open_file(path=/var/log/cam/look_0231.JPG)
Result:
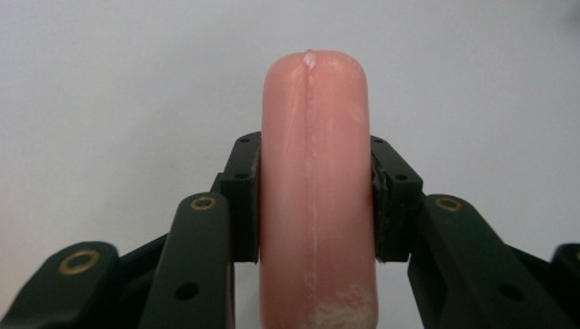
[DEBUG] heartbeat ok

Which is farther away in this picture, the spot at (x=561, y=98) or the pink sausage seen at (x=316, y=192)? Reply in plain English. I think the spot at (x=561, y=98).
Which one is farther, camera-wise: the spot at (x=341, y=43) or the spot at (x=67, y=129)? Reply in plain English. The spot at (x=341, y=43), I'd say.
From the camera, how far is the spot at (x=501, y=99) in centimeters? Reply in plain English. It's about 19.9 centimetres away.
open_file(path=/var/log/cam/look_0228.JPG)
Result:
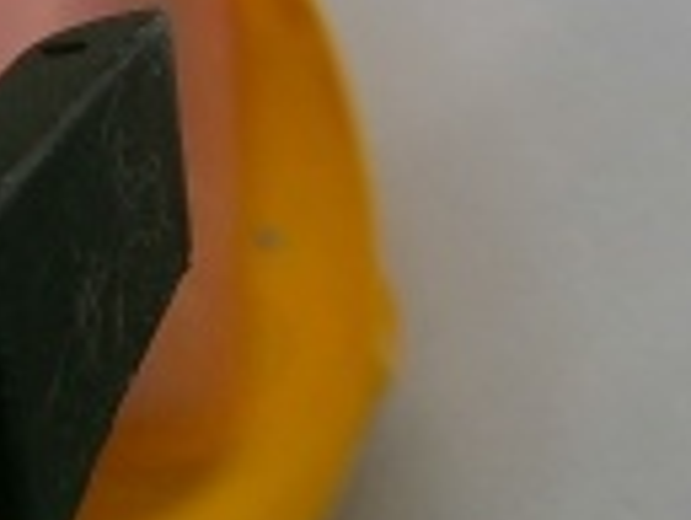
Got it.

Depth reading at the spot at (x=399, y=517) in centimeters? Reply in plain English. 19.7 centimetres, roughly.
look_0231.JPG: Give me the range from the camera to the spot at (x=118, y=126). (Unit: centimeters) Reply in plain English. Roughly 17.7 centimetres.
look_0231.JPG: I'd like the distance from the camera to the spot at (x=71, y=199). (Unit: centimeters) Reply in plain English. It's about 16.3 centimetres away.
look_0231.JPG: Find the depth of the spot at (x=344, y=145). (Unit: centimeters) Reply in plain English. It's about 7.1 centimetres away.
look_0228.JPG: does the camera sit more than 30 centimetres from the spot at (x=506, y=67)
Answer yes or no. No.
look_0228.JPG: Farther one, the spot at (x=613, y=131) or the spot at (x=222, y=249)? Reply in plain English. My answer is the spot at (x=613, y=131).
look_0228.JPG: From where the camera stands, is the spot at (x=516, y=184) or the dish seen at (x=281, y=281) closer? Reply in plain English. That would be the dish seen at (x=281, y=281).
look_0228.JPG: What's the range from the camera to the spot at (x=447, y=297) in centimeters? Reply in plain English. Looks like 20.8 centimetres.
